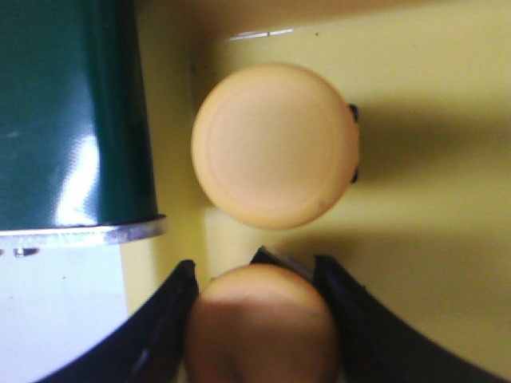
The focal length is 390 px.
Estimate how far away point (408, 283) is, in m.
0.16
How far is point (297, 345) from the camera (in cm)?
8.8
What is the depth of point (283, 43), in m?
0.16
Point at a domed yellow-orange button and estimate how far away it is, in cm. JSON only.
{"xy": [275, 135], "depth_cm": 8.7}
